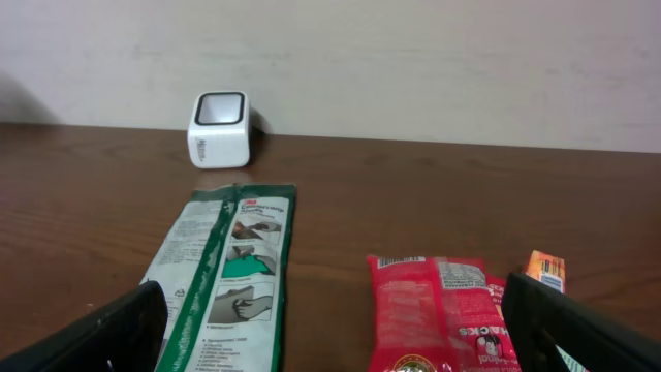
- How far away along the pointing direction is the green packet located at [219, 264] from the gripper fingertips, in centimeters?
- Roughly 19cm.
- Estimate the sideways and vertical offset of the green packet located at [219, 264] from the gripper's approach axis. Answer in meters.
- Left 0.10m / down 0.13m.
